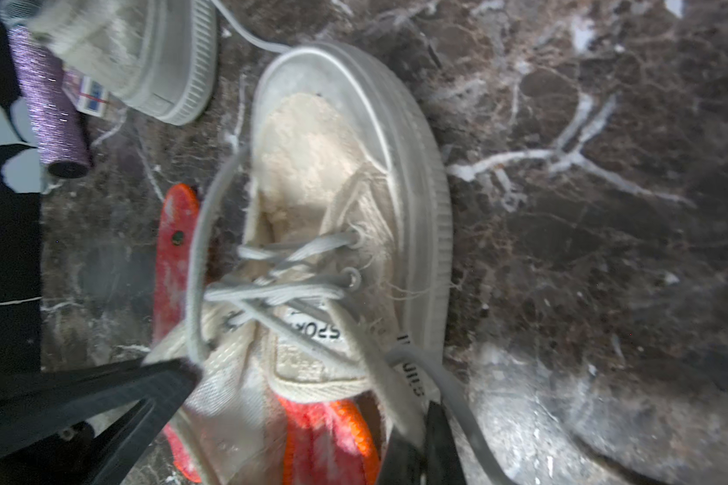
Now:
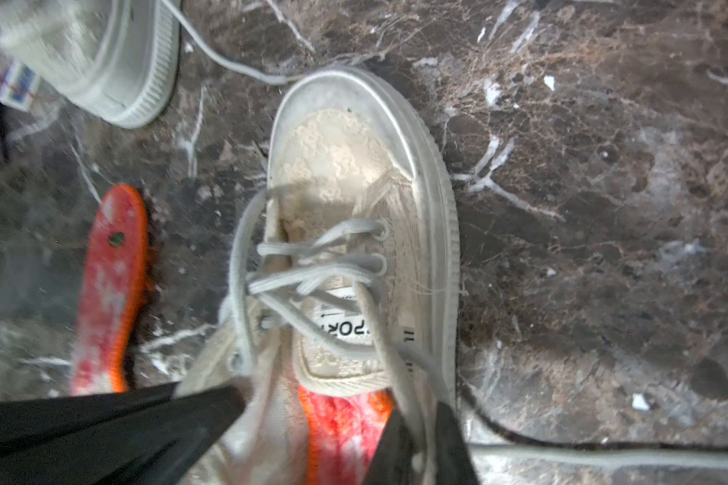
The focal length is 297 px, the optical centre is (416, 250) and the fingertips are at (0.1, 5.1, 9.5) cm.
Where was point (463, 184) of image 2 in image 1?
[541, 162]
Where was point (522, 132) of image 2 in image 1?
[628, 84]
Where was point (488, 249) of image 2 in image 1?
[578, 246]
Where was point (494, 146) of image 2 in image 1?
[585, 109]
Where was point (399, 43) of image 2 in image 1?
out of view
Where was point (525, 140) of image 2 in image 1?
[633, 96]
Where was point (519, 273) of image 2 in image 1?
[622, 279]
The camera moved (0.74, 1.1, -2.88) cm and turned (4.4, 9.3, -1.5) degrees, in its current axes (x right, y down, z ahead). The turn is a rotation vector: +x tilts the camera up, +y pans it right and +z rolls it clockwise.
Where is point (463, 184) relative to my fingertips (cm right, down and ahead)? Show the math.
Match in image 1: (541, 162)
Lens distortion: small
With the camera's turn undone = (541, 162) rotated by (-4.4, -9.3, 1.5) degrees = (487, 193)
Disparity in x = 487 - 463 = 24 px
Pixels from centre = 487 - 416 = 71 px
Depth = (focal length * move right - pixels from centre * move ahead) / disparity = (297 * 0.74 - 71 * (-2.88)) / 24 = (219.78 - (-204.48)) / 24 = 424.26 / 24 = 17.7 cm
Right of the camera: about 2.8 cm
Down from the camera: about -3.7 cm
From the fingertips = (right, down, depth) - fingertips = (2.8, -3.7, 17.7) - (0.1, 5.1, 9.5) = (2.7, -8.8, 8.2) cm
Between the fingers? no
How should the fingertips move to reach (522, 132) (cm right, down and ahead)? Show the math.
Match in image 1: (628, 84)
Lens distortion: small
With the camera's turn undone = (628, 84) rotated by (-4.4, -9.3, 1.5) degrees = (560, 130)
Disparity in x = 560 - 522 = 38 px
Pixels from centre = 560 - 416 = 144 px
Depth = (focal length * move right - pixels from centre * move ahead) / disparity = (297 * 0.74 - 144 * (-2.88)) / 38 = (219.78 - (-414.72)) / 38 = 634.5 / 38 = 16.7 cm
Right of the camera: about 6.0 cm
Down from the camera: about -6.2 cm
From the fingertips = (right, down, depth) - fingertips = (6.0, -6.2, 16.7) - (0.1, 5.1, 9.5) = (5.9, -11.3, 7.2) cm
Between the fingers? no
